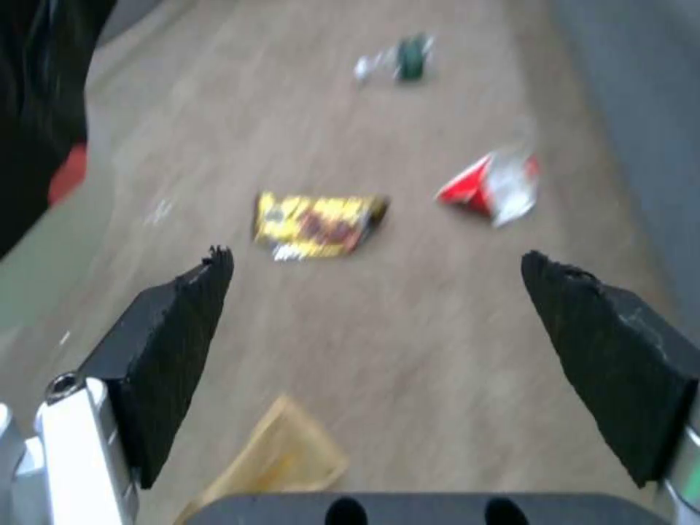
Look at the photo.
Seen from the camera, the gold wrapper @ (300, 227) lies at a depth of 523 mm.
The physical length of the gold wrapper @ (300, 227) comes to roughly 176 mm.
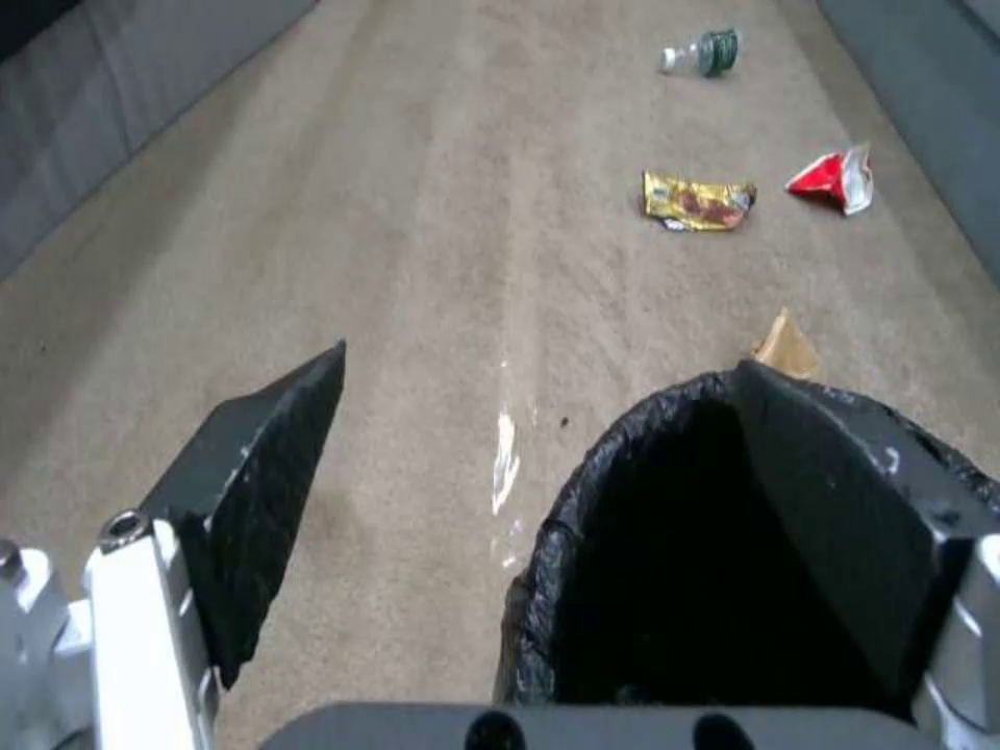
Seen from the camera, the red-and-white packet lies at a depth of 839 mm.
